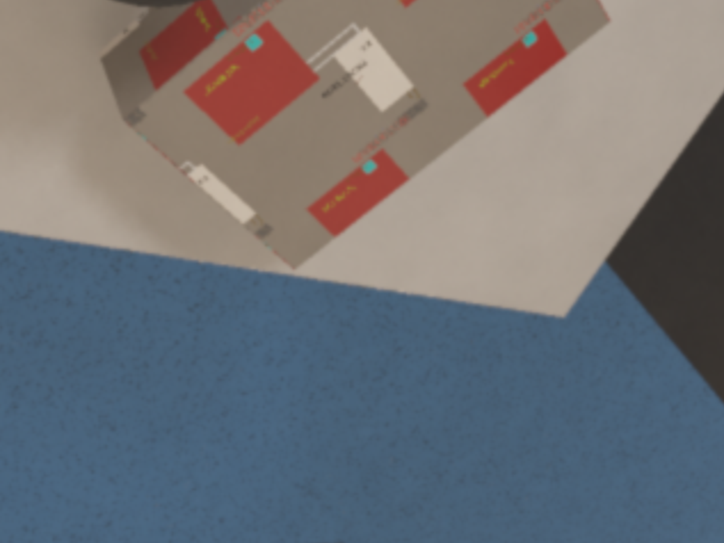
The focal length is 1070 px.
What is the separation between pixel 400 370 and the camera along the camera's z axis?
186.6 cm

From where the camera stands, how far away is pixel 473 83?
1.533 feet

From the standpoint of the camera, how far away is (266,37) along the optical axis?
0.415 meters

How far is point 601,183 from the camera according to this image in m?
0.622

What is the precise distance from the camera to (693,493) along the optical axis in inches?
99.52

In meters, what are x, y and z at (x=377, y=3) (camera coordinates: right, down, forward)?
(0.006, -0.106, 0.424)

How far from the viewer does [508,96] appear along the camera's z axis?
47.9 centimetres

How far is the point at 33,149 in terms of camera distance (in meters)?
0.473

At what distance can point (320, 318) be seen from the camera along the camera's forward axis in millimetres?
1711
